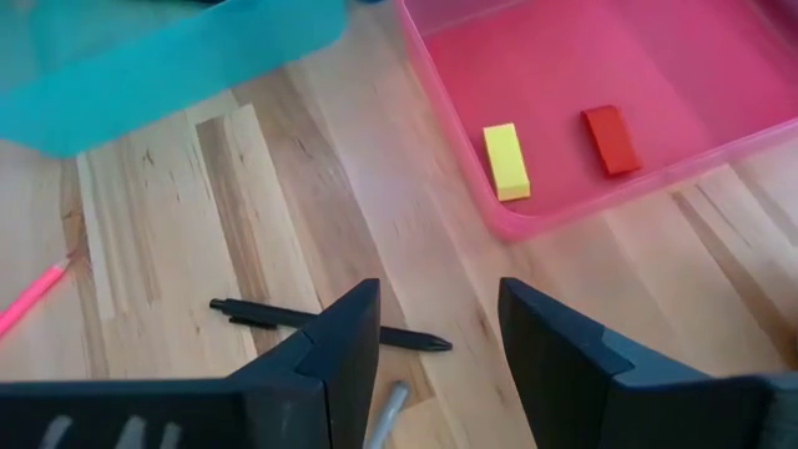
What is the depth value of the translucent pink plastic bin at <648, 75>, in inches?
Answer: It's roughly 10.8 inches from the lens.
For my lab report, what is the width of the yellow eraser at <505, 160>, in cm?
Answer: 2.1 centimeters, roughly.
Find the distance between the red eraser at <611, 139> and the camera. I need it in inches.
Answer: About 10.0 inches from the camera.
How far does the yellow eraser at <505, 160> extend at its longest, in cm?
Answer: Approximately 5.1 centimeters.
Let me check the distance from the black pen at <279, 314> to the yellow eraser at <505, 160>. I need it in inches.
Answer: 6.5 inches or so.
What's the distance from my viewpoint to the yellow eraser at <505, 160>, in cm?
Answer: The depth is 25.5 centimeters.
